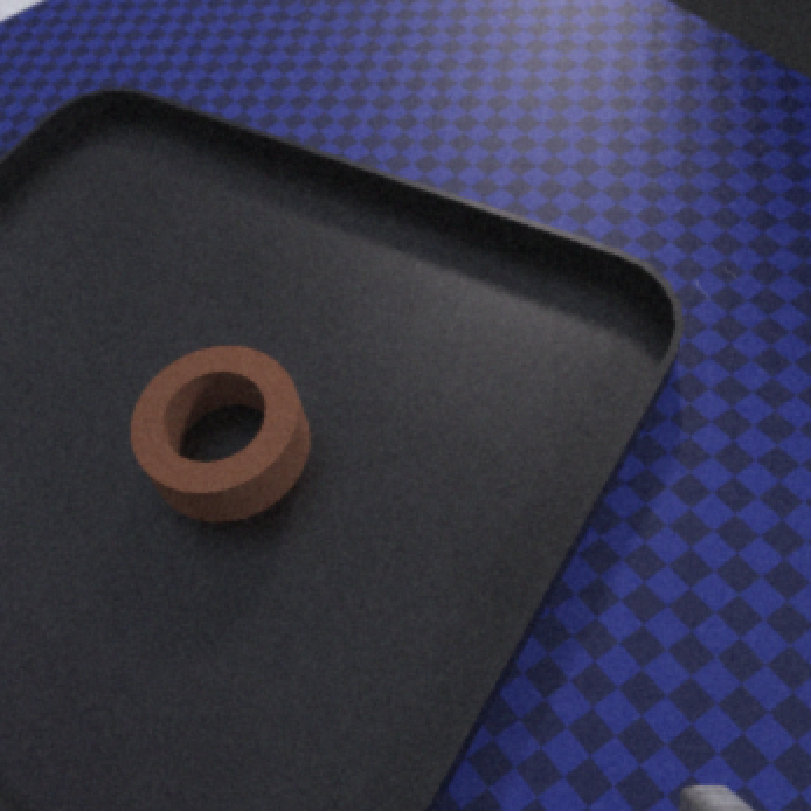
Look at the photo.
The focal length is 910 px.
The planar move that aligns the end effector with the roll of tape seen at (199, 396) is 1.6 in left and 0.3 in up.
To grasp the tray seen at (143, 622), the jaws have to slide left.
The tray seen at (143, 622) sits 10.1 in from the camera.
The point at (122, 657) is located 5.9 in from the end effector's fingertips.
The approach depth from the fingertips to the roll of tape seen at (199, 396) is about 7.0 in.
